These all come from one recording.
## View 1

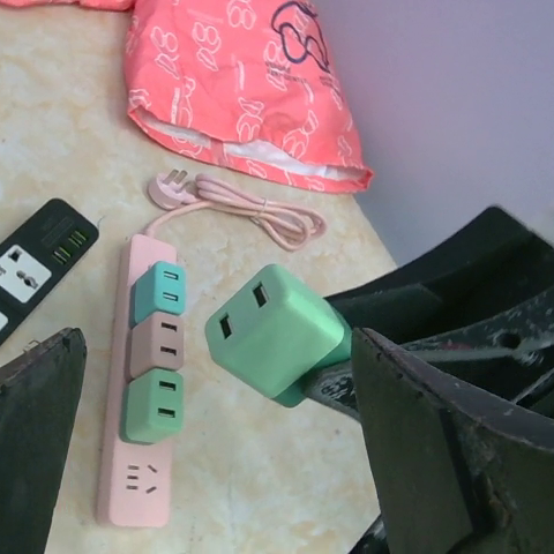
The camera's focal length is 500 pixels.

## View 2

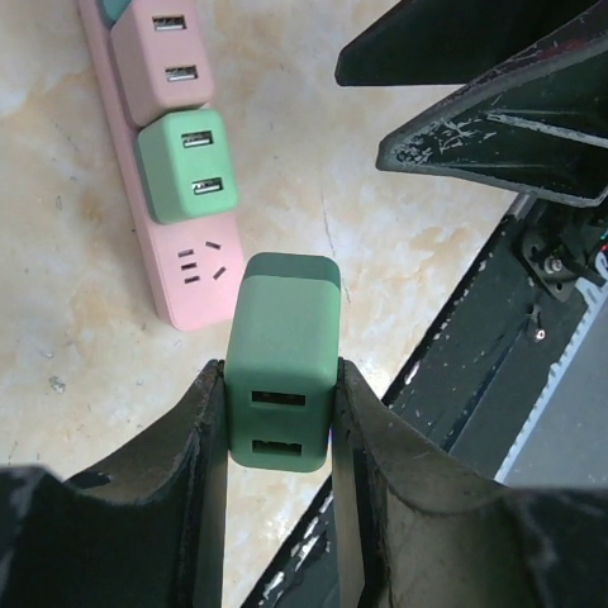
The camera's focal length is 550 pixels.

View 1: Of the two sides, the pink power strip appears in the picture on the left.
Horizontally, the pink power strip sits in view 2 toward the left.
